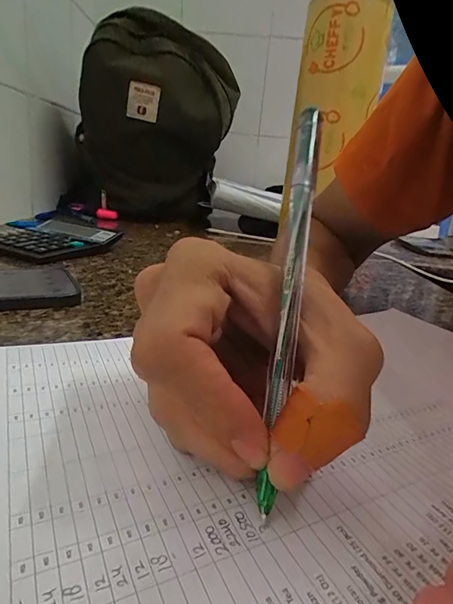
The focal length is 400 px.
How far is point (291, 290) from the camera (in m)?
0.145
